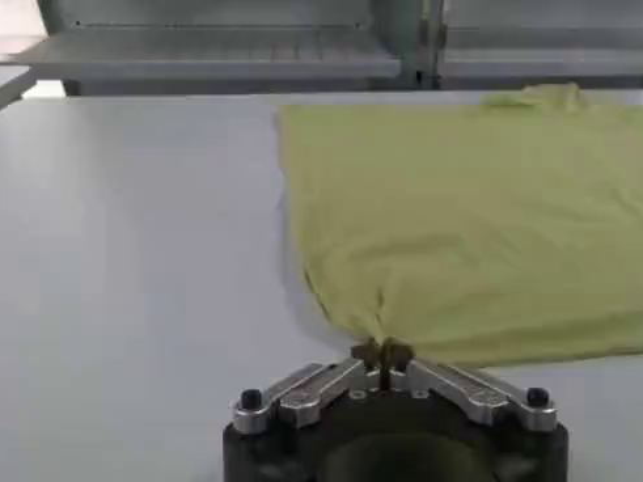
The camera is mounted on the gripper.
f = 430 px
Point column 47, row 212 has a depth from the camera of 34 centimetres.
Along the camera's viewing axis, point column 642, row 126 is 50 centimetres out.
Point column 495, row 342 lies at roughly 23 centimetres from the camera.
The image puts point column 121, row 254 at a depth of 30 centimetres.
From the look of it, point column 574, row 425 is 19 centimetres from the camera.
